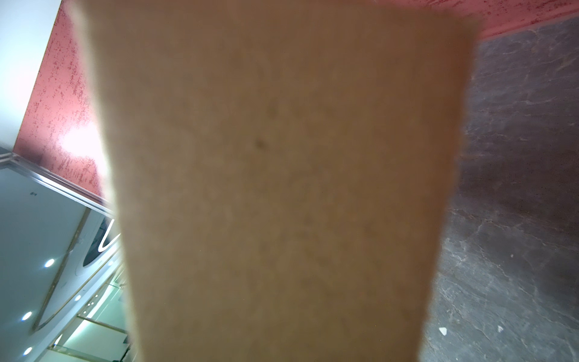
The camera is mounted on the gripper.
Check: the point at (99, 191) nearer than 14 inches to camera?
no
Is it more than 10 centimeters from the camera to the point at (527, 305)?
yes
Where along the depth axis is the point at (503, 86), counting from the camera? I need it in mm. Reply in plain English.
From the lens, the point at (503, 86) is about 365 millimeters away.
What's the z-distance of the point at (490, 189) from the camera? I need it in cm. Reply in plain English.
Seen from the camera, the point at (490, 189) lies at a depth of 30.2 centimeters.
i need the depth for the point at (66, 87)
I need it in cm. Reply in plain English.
From the lens, the point at (66, 87) is about 63.0 centimeters away.
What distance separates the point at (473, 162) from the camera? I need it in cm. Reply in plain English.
From the viewpoint of this photo, the point at (473, 162) is 34.3 centimeters away.
